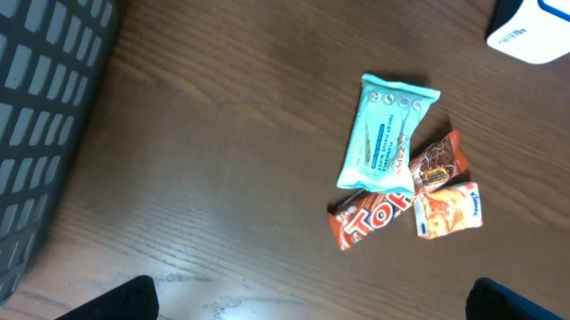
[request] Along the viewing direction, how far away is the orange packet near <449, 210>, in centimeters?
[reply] Depth: 37.2 cm.
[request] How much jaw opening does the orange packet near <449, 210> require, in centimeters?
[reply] Around 5.1 cm across.
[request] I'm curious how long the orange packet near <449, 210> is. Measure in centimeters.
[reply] That's around 7.6 cm.
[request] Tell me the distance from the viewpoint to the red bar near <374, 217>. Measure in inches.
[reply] It's 14.3 in away.
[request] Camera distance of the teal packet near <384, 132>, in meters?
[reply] The teal packet near <384, 132> sits about 0.349 m away.
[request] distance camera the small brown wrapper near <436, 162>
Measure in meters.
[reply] It's 0.366 m away.
